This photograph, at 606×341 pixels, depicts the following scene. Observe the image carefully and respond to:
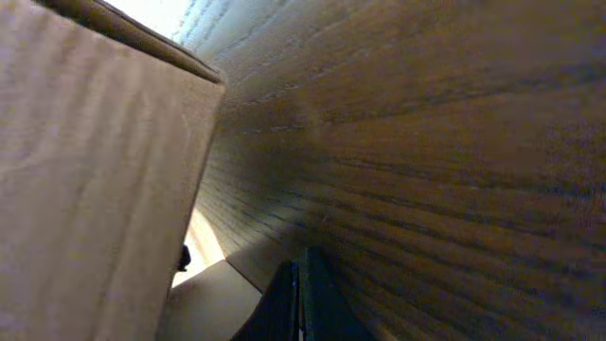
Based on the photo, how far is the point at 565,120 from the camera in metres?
0.03

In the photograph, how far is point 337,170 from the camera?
6.7cm

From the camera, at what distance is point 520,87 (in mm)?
32

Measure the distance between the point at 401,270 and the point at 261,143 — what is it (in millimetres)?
55

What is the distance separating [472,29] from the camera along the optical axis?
34mm

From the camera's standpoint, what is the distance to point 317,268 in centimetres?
8.3

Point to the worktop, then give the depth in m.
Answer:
[426, 142], 0.045 m

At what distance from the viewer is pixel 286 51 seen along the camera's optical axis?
65mm

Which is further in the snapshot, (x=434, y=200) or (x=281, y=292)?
(x=281, y=292)

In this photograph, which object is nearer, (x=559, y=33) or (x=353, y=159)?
(x=559, y=33)

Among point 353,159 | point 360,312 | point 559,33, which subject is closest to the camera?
point 559,33

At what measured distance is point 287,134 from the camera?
8.0 centimetres

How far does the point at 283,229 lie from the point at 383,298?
47 mm

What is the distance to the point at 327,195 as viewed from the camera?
0.245ft

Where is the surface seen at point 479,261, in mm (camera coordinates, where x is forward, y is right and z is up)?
(45, 27, -14)

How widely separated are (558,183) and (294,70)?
5.0 centimetres

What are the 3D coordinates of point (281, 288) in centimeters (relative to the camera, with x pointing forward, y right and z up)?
(7.2, -0.4, -2.8)
